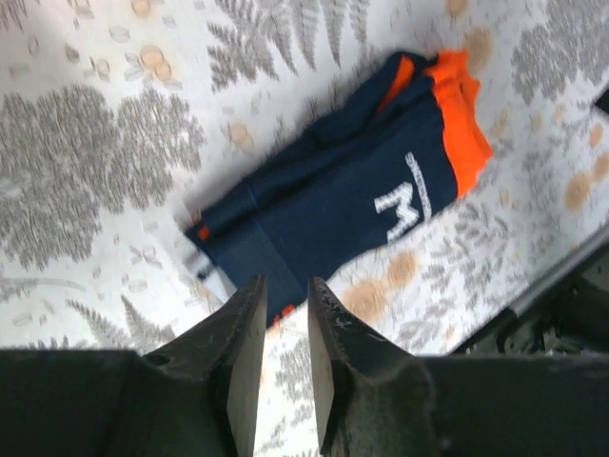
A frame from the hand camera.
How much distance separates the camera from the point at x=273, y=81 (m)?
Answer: Depth: 0.240 m.
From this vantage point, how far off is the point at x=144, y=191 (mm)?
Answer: Its depth is about 223 mm.
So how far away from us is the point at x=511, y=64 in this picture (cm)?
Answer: Looks like 32.6 cm.
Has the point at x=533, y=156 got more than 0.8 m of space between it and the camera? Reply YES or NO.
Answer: NO
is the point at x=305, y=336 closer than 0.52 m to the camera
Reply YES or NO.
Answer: YES
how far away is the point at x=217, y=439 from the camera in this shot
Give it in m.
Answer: I'd estimate 0.061 m.
